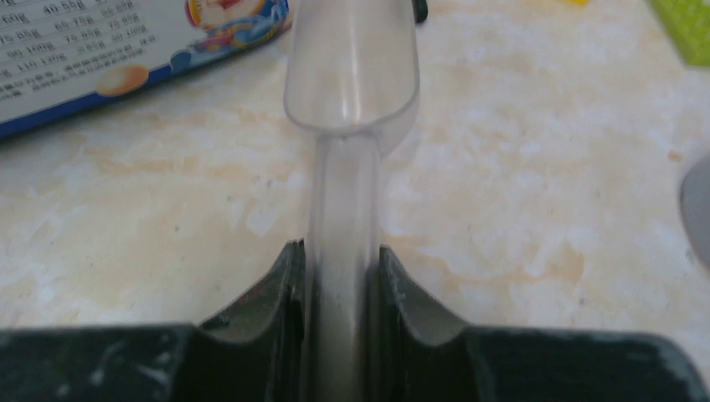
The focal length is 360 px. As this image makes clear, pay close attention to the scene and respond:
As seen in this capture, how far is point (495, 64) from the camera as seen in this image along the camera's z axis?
22.9cm

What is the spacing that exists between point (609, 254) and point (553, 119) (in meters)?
0.08

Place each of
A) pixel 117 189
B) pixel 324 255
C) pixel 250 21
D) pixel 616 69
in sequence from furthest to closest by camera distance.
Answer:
pixel 616 69, pixel 250 21, pixel 117 189, pixel 324 255

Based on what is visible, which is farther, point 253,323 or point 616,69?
point 616,69

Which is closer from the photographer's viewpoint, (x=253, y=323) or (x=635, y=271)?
(x=253, y=323)

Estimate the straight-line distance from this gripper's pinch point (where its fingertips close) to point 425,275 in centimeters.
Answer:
3.5

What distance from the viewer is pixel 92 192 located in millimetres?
167

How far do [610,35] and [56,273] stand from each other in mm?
351

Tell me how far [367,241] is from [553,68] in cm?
19.1

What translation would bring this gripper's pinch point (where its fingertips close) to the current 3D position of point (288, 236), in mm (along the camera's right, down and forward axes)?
(-25, -6, 10)

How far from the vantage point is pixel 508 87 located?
0.711 feet

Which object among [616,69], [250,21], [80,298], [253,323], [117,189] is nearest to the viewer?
[253,323]

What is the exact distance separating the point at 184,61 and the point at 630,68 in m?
0.27

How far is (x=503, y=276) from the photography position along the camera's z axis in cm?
15.2

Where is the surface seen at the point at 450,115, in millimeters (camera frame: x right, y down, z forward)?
(53, -49, 202)

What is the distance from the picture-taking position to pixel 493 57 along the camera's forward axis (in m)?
0.23

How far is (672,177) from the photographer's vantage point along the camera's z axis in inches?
7.25

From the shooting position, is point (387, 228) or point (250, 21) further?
point (250, 21)

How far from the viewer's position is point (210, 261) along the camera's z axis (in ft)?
0.49

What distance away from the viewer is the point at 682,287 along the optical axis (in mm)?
152

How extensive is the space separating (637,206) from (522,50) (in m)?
0.12

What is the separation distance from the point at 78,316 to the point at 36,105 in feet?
0.32

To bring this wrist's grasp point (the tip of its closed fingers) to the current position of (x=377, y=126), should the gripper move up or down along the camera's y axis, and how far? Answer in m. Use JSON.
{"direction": "up", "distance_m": 0.048}

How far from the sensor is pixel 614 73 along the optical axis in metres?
0.23

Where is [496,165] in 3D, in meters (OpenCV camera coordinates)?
(0.072, -0.019, 0.184)

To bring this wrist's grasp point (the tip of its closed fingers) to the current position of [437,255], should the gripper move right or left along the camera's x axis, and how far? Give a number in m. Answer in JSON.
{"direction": "right", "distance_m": 0.039}

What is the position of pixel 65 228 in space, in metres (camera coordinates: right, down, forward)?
(-0.127, 0.011, 0.156)
